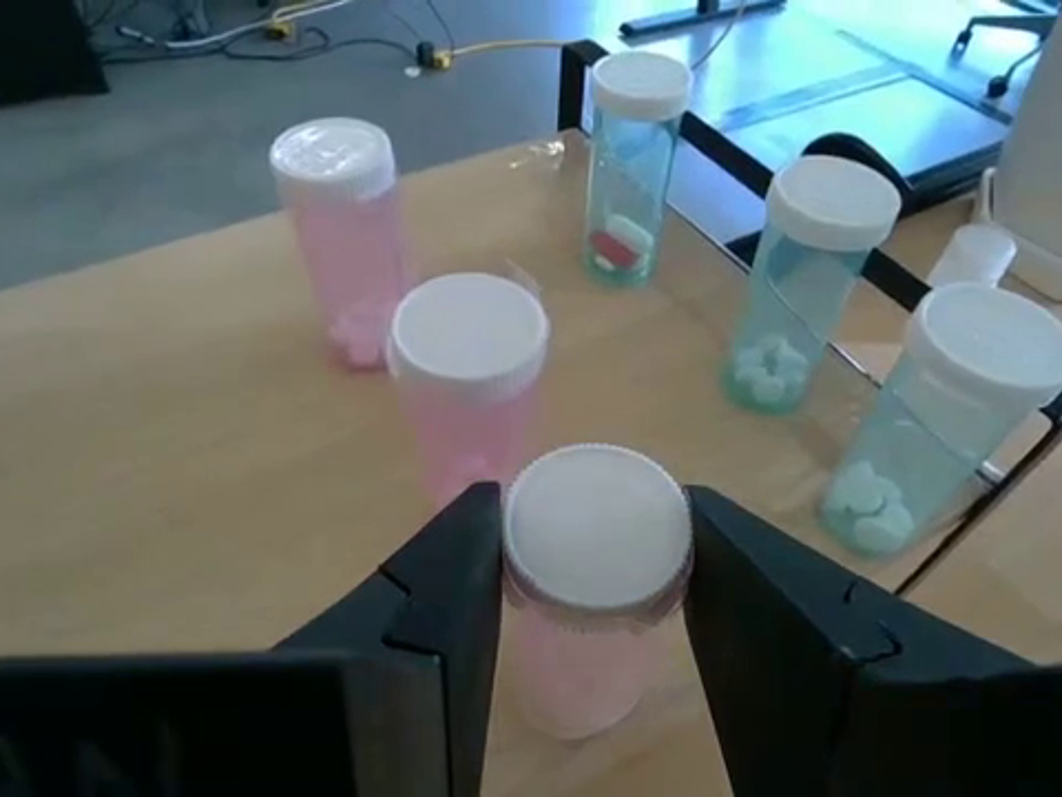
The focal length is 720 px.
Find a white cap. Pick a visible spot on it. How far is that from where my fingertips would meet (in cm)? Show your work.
Where the fingertips would meet: at (595, 530), depth ≈ 11.0 cm
White cap: at (835, 202), depth ≈ 15.1 cm
Forward = object depth − fingertip depth = 15.1 − 11.0 = 4.1 cm
Right of the fingertips ≈ 5.5 cm
Down from the fingertips ≈ -6.2 cm
Straight-line distance = √(forward² + right² + down²) = √(4.1² + 5.5² + (-6.2)²) = 9.2 cm
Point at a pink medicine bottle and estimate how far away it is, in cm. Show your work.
Position in the image: (598, 539)
Edges: (509, 592), (682, 592)
Apparent span = 682 − 509 = 173 px
Physical span ≈ 2.3 cm
Distance = focal length × physical span ÷ apparent span = 720 × 2.3 ÷ 173 = 9.6 cm
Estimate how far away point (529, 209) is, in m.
0.25
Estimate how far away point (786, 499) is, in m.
0.17
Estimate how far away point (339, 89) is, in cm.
234.0
